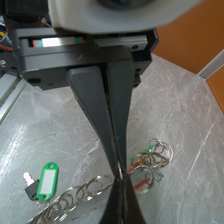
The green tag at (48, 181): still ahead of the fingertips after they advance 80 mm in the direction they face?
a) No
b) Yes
a
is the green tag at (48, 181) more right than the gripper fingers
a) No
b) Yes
a
